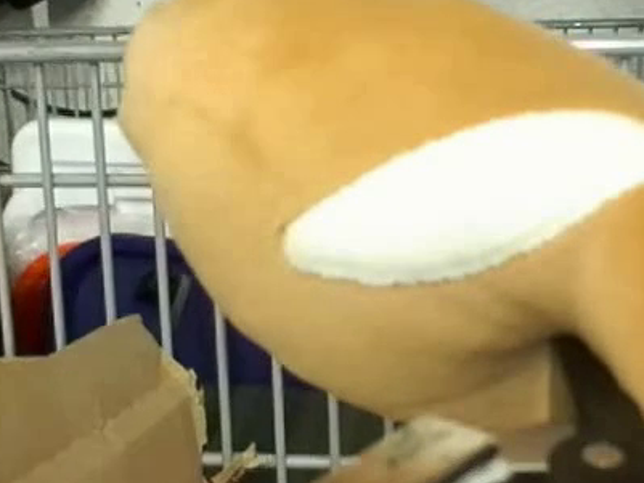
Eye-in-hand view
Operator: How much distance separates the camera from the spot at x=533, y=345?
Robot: The depth is 15.2 centimetres.
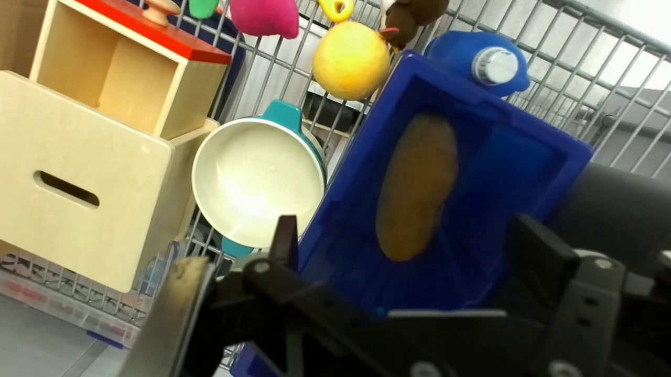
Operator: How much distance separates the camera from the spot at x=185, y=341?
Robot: The depth is 8.5 centimetres.
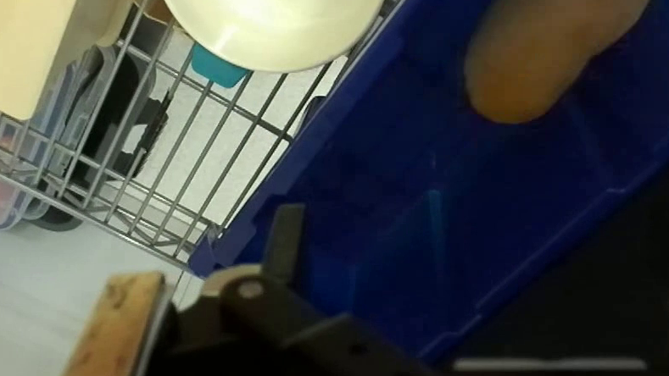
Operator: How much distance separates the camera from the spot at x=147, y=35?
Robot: The depth is 44.4 centimetres.
